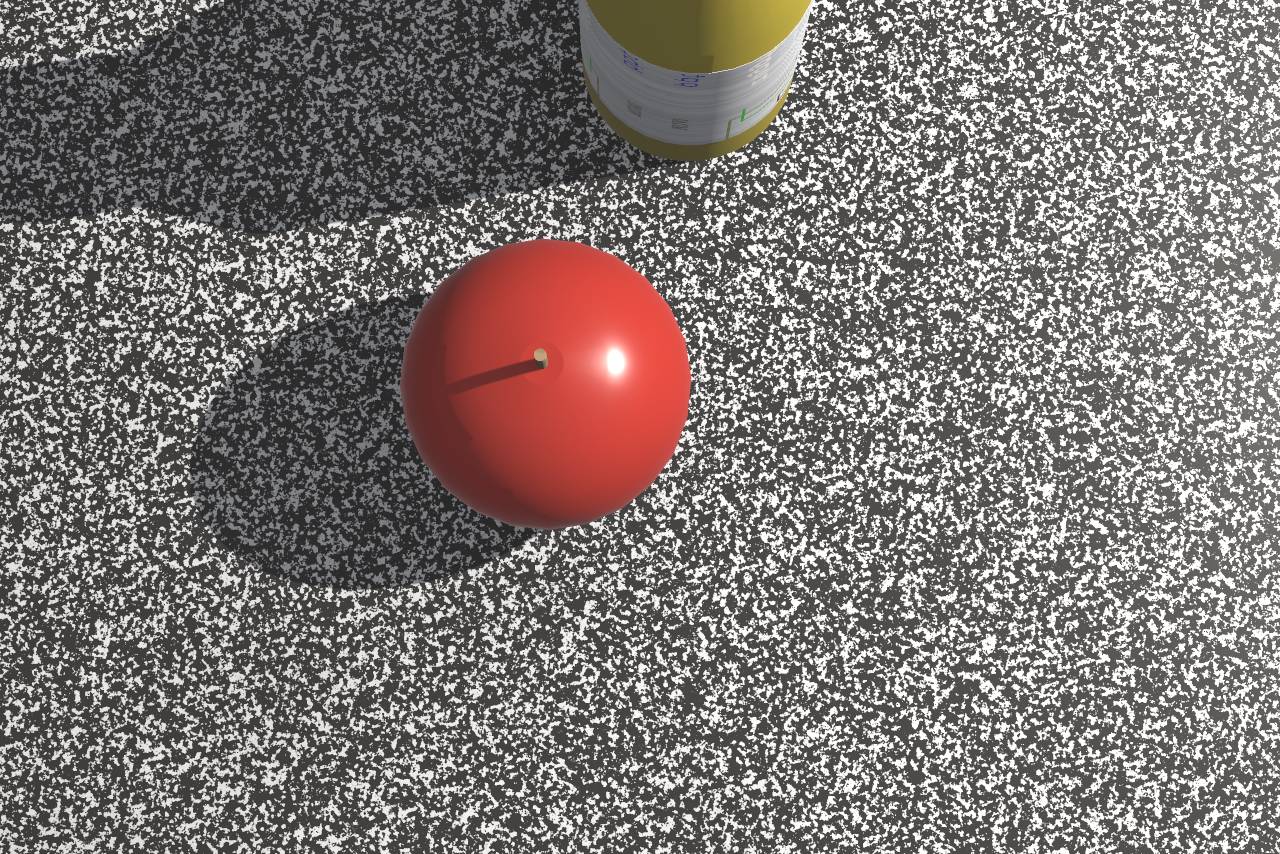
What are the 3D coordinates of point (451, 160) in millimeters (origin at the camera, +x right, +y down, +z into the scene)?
(-43, -61, 538)

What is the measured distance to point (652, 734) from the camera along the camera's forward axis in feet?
1.711

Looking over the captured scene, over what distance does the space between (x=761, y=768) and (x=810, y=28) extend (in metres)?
0.169

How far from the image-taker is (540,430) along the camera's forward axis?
0.475 metres

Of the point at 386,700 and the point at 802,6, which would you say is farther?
the point at 386,700

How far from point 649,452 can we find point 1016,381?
0.096 meters

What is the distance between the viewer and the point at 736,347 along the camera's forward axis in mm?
533

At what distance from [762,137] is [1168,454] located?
11.6 centimetres

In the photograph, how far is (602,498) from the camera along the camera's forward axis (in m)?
0.488

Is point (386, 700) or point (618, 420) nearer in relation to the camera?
point (618, 420)

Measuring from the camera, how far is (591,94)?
1.757 feet

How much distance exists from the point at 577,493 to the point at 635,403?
0.073ft

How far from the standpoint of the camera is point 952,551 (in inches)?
20.76

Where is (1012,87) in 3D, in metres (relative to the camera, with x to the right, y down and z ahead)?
(0.085, -0.078, 0.541)

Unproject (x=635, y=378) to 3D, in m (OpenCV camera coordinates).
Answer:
(-0.001, -0.010, 0.480)

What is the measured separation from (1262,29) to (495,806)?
0.815ft

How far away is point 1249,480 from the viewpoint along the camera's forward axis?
53.0 cm

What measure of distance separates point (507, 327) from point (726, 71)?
0.067 m

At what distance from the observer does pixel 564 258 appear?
0.487 m

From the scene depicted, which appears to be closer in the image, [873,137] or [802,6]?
[802,6]

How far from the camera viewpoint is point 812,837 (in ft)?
1.702
